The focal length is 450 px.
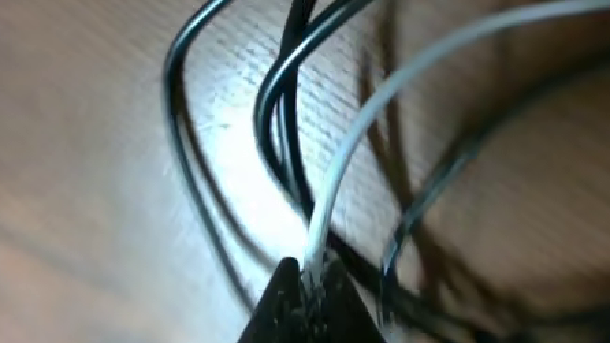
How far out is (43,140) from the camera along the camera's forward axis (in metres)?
0.177

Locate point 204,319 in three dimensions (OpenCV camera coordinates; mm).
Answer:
(-42, 61, 188)

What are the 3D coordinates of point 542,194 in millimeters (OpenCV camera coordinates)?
(67, 6, 127)

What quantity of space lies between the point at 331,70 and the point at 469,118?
1.64 inches

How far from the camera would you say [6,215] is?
0.663 ft

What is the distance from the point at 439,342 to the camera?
155mm

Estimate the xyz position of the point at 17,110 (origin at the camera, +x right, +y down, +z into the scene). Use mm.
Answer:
(-117, -25, 175)

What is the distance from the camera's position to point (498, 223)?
134mm

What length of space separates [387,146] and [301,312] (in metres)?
0.072

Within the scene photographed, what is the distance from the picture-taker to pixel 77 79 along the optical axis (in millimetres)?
160

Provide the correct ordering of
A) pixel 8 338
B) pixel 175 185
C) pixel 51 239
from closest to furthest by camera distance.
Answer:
pixel 175 185, pixel 51 239, pixel 8 338

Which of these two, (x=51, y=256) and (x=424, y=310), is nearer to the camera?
(x=424, y=310)

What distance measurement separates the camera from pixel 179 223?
0.172m

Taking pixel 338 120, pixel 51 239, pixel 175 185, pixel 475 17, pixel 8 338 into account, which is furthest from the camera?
pixel 8 338

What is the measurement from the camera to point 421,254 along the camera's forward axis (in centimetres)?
14.5

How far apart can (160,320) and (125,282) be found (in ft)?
0.075

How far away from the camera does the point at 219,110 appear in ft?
0.484

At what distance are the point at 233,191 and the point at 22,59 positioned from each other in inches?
3.82

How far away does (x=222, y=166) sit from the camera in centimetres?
15.6

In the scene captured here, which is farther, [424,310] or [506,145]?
[424,310]

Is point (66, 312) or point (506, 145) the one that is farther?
point (66, 312)

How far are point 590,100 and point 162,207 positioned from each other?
144 mm
